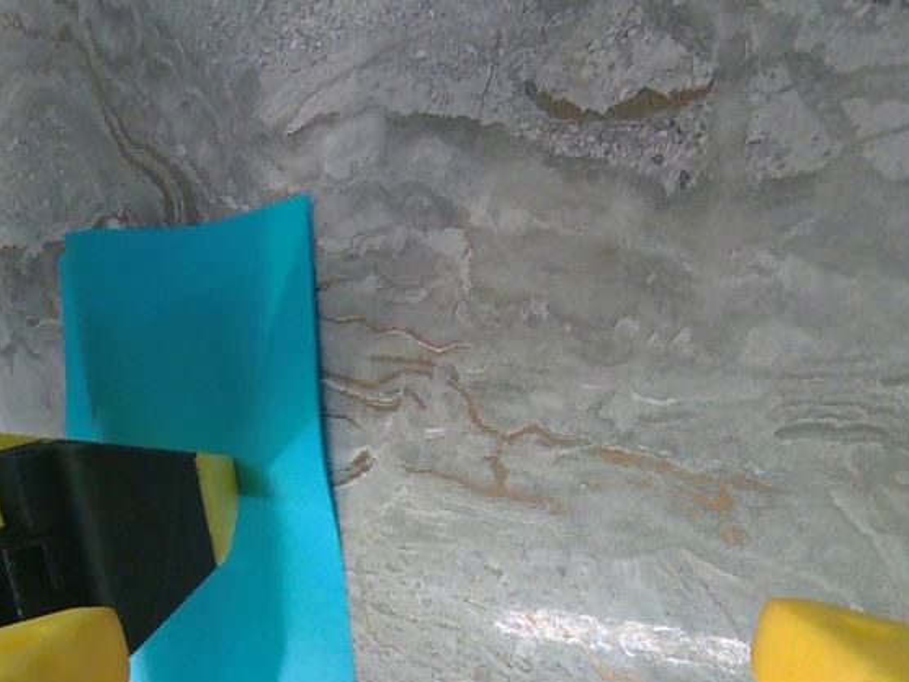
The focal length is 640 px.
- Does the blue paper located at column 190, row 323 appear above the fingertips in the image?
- Yes.
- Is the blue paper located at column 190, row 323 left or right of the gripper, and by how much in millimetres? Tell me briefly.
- Roughly 89 millimetres to the left for the blue paper.
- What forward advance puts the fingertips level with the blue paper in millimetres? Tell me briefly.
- Looks like 150 millimetres.
